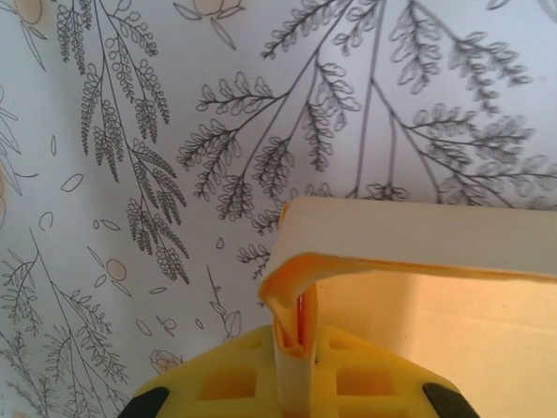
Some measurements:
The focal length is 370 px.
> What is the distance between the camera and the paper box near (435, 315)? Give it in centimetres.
9 centimetres
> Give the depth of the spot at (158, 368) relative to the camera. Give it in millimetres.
150 millimetres
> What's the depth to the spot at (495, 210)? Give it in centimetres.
8 centimetres
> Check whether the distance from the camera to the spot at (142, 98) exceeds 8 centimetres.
yes
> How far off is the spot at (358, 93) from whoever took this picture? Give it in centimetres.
9 centimetres
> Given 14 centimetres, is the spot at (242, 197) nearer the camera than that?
yes
